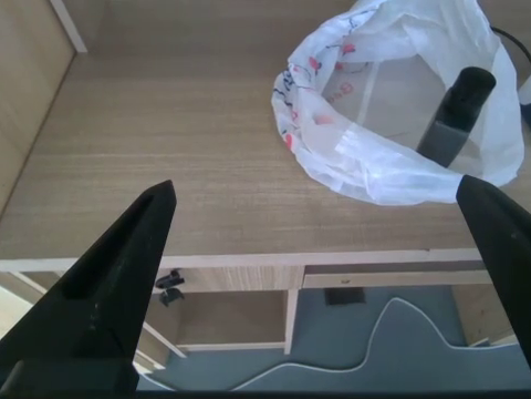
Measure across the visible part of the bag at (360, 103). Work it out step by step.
Physical size: about 25.8 cm
Edge pixels: (273, 108), (516, 95)
Apparent size = sqrt((516 - 273)^2 + (108 - 95)^2) = 243 px
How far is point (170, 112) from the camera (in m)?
0.461
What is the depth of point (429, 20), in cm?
47.3
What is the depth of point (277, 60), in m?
0.522
